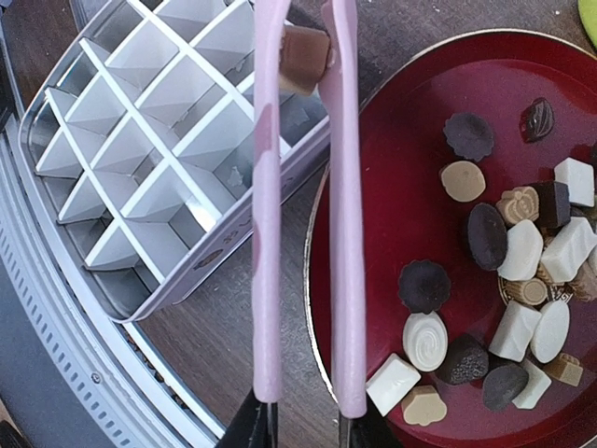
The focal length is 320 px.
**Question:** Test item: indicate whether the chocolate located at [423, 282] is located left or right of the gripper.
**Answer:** right

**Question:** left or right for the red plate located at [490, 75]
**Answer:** right

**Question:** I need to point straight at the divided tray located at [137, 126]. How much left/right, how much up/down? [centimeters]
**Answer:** 9.9 left, 7.3 up

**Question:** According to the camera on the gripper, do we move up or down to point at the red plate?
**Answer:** up

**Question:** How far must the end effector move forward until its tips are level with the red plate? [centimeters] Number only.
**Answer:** 12.9

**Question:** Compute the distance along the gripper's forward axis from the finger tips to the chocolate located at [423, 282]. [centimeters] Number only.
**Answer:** 6.8

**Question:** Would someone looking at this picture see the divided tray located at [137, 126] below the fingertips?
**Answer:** no

